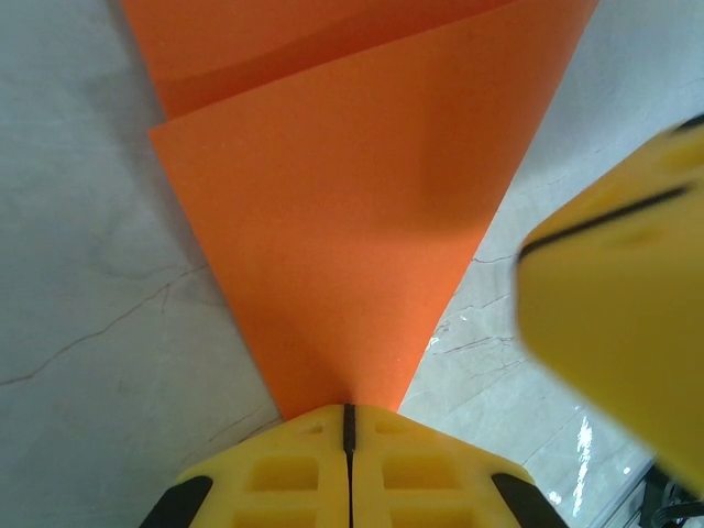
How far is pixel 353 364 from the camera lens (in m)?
0.088

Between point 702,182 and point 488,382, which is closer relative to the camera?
point 702,182

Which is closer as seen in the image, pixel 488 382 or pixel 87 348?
pixel 87 348

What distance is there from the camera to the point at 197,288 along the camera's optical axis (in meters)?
0.067

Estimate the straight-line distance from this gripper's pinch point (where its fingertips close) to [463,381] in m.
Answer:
0.039

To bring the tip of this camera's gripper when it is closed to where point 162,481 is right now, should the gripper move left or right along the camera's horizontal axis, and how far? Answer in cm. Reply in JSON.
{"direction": "left", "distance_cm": 3.2}

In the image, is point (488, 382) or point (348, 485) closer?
point (348, 485)

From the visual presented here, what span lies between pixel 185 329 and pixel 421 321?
0.051 metres

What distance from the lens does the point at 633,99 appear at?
122 mm

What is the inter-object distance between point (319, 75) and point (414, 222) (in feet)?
0.109

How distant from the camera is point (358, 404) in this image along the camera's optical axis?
9.3 cm

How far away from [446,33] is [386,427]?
2.86 inches

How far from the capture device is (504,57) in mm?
87

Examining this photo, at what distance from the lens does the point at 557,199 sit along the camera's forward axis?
0.116 meters

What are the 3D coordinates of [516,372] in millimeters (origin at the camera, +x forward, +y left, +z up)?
(131, -52, -32)

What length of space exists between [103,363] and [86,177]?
27mm

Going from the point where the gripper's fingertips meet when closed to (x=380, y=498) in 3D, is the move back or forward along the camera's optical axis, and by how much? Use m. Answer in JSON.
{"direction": "back", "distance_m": 0.036}

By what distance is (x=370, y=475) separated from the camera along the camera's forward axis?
0.205 feet

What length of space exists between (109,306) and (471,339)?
0.085m

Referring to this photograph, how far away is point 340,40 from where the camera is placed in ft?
0.221

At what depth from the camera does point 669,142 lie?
6.5cm

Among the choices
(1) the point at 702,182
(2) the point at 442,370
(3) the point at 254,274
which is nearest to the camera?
(1) the point at 702,182

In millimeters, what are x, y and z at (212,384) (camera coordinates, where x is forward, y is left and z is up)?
(74, 23, -20)

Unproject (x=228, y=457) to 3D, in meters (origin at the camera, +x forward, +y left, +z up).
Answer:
(0.068, 0.019, -0.030)

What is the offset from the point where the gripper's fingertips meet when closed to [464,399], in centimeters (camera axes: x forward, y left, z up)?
(2.6, -3.2, -0.2)

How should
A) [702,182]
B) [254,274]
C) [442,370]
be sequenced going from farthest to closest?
1. [442,370]
2. [254,274]
3. [702,182]
